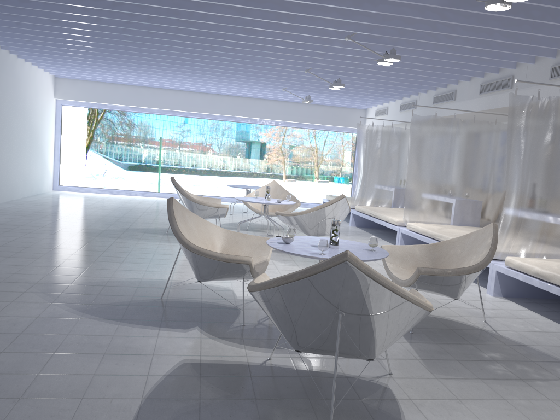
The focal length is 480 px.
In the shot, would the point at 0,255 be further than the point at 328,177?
No

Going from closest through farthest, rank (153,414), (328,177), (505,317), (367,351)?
(153,414)
(367,351)
(505,317)
(328,177)

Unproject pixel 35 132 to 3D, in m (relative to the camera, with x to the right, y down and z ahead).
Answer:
(-4.76, -1.51, 9.43)

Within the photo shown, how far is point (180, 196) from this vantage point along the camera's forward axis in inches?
246

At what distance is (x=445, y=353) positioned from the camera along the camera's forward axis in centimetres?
297

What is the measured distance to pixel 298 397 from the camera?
226 centimetres

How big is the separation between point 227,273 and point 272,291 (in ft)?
3.60

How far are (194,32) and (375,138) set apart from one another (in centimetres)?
416

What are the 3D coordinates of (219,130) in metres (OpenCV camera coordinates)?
(-1.60, -2.09, 12.82)

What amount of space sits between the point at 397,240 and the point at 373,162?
2474mm

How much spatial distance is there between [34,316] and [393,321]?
2.21m

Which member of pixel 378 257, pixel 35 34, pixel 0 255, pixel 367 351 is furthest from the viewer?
pixel 35 34

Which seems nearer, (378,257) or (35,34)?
(378,257)

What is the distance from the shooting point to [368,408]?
7.23 feet

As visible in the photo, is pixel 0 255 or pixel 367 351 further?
pixel 0 255

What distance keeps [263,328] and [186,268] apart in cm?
167

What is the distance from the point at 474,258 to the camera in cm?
352

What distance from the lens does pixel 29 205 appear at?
7967mm

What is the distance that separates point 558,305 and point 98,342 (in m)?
3.90

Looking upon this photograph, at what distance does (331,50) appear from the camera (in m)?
5.99

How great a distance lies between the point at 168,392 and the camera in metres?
2.20

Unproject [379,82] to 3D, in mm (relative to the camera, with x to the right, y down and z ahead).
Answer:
(1620, -2076, 7918)

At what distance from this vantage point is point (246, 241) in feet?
12.6
